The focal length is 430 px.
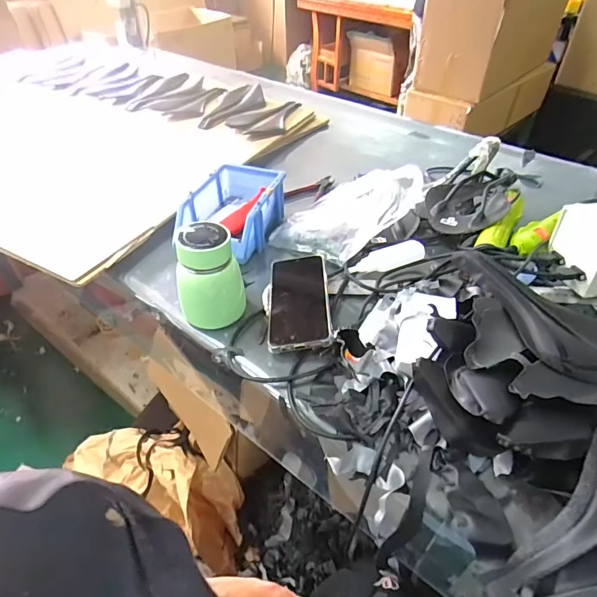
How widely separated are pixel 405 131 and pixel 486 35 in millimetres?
926

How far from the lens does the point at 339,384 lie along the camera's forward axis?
0.487 m

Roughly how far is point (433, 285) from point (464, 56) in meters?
1.519

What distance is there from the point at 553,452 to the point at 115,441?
36.72 inches

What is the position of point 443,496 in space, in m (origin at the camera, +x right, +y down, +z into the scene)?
(0.133, 0.182, 0.396)

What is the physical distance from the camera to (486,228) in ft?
2.139

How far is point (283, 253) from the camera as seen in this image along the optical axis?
0.681m

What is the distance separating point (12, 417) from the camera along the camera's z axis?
1.468 metres

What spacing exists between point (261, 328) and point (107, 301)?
3.533ft

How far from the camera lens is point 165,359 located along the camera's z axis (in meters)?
0.941

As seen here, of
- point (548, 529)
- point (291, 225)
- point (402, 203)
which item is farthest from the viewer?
point (291, 225)

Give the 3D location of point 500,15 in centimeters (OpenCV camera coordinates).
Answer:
(70.9, -99.5, 151.0)

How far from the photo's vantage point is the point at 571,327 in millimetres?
487

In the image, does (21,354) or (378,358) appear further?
(21,354)

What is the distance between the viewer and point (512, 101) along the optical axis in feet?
6.958

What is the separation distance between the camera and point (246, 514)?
973mm

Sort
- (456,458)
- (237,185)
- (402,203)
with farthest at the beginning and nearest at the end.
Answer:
(237,185)
(402,203)
(456,458)

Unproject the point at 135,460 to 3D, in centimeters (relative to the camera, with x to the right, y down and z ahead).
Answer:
(-37.1, 37.0, 98.0)

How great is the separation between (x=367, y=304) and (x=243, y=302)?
16.6cm

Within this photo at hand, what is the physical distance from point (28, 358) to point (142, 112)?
112.1 centimetres

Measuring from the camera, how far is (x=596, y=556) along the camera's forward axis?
0.352 meters

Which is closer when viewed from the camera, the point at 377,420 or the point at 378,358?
the point at 377,420

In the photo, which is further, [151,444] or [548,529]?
[151,444]
